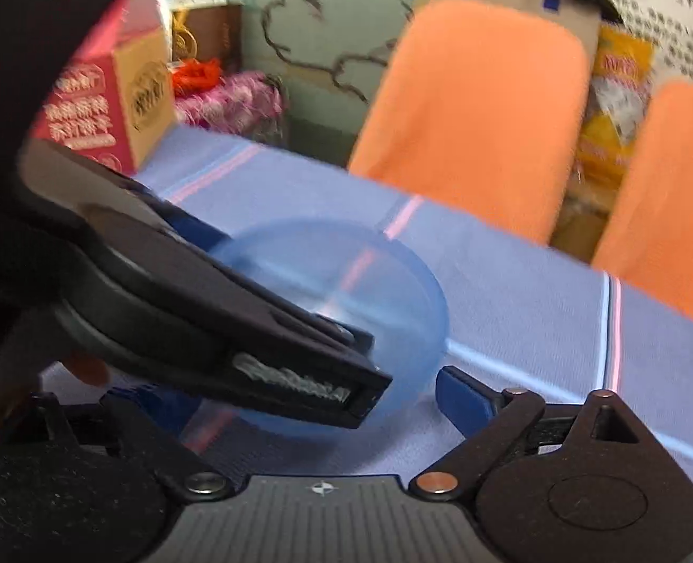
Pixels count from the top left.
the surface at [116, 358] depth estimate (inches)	2.4
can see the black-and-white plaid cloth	false
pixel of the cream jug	not in the image
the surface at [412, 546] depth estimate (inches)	1.7
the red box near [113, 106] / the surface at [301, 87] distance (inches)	49.6
